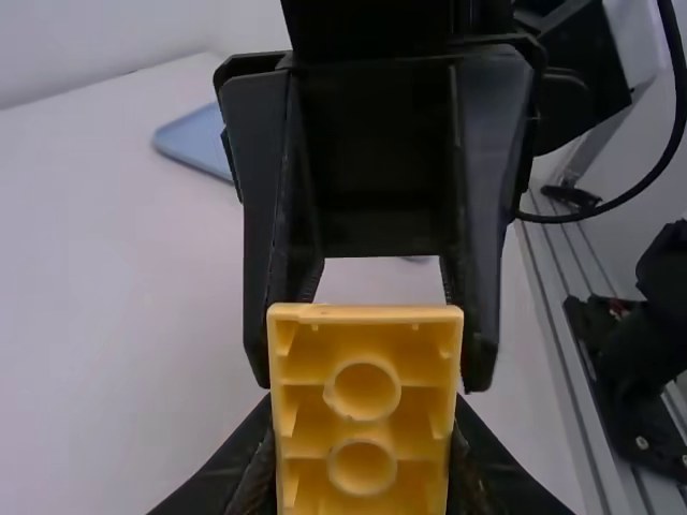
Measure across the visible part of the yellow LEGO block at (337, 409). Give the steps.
Actual size ≈ 3.2 cm
Endpoints: (272, 409), (454, 409)
Size in the image = 454 - 272 = 182 px
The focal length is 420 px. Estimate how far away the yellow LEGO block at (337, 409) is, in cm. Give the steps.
Distance from the camera = focal length * actual size / size in the image = 420 * 3.2 / 182 = 7.4 cm
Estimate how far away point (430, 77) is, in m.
0.116
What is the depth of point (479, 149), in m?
0.096
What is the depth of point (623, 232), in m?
0.674
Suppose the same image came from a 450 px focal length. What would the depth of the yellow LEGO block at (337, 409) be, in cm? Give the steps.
Distance from the camera = focal length * actual size / size in the image = 450 * 3.2 / 182 = 7.9 cm
